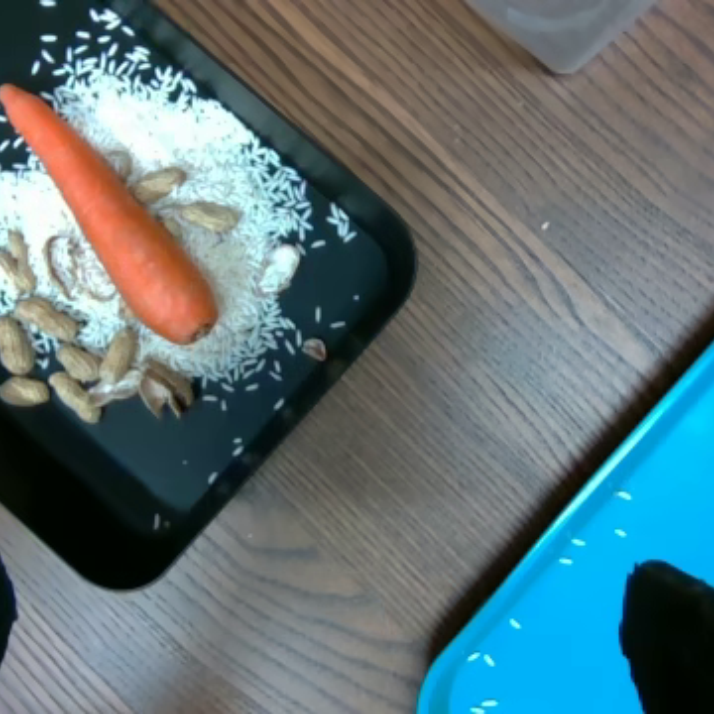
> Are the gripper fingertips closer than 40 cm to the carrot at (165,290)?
Yes.
